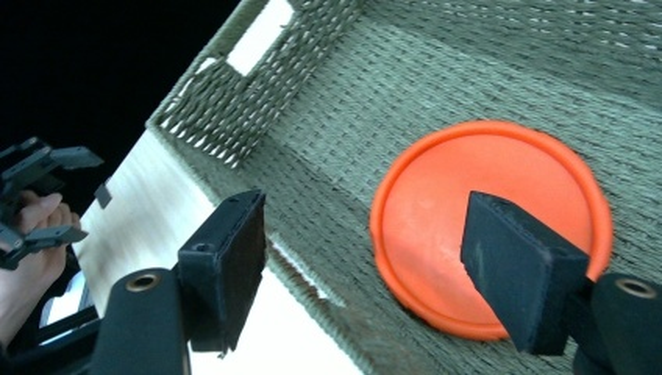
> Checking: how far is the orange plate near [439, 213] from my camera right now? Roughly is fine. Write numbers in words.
Ten inches
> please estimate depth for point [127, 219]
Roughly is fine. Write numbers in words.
Eighteen inches
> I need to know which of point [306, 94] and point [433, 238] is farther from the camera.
Point [306, 94]
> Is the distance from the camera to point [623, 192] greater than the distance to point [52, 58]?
No
